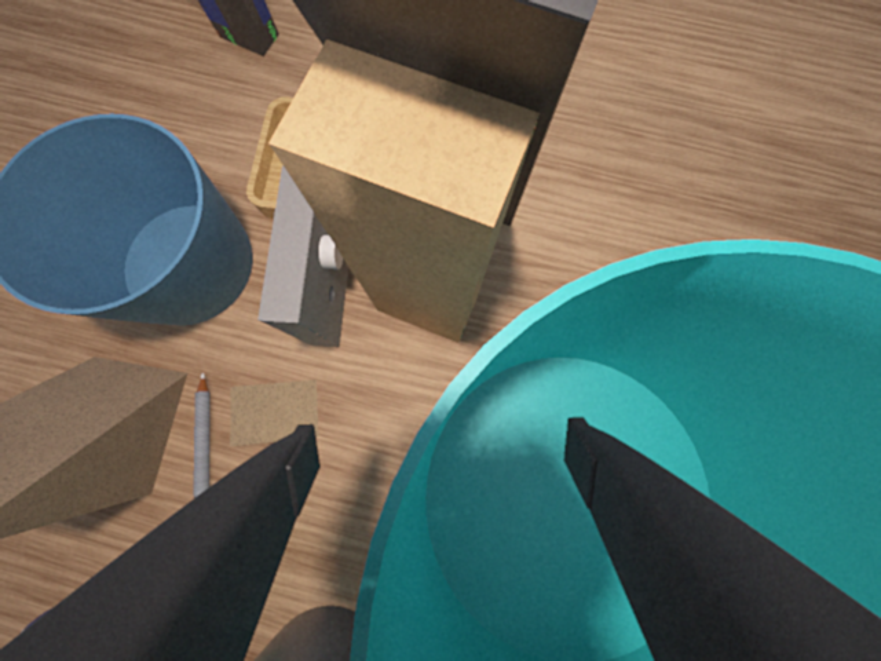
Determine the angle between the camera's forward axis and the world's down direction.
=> 11 deg
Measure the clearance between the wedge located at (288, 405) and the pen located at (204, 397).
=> 1.9 cm
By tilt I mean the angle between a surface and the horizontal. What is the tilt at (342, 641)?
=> 87 deg
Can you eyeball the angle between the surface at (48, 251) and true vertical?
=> 8 deg
